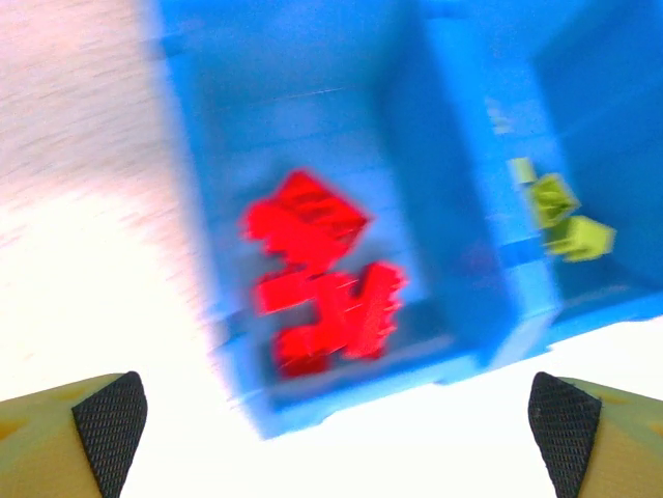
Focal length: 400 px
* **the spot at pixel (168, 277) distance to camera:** 279 mm
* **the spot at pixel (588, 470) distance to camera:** 73 mm
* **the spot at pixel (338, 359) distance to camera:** 265 mm
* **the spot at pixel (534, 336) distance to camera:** 223 mm
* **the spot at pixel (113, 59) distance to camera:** 297 mm
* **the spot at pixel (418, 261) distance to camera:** 301 mm
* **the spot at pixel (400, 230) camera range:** 305 mm
